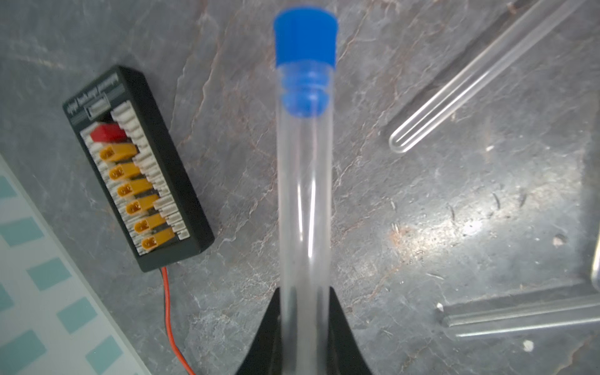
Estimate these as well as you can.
1. Is the black connector board at (137, 165) less than 30 cm away from where the picture was taken? Answer in JSON.
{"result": true}
2. What's the camera depth reading for the point at (176, 108)? (Unit: centimetres) Answer in JSON.
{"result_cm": 16.4}
3. From the camera's point of view, is the point at (105, 163) or the point at (532, 74) farther away? Answer in JSON.
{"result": "point at (105, 163)"}
4. which of the point at (365, 87) and the point at (427, 328) does the camera see from farther away
Answer in JSON.
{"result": "point at (427, 328)"}
5. From the camera, how far is the point at (250, 69)? (Unit: centimetres) Answer in JSON.
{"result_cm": 14.7}
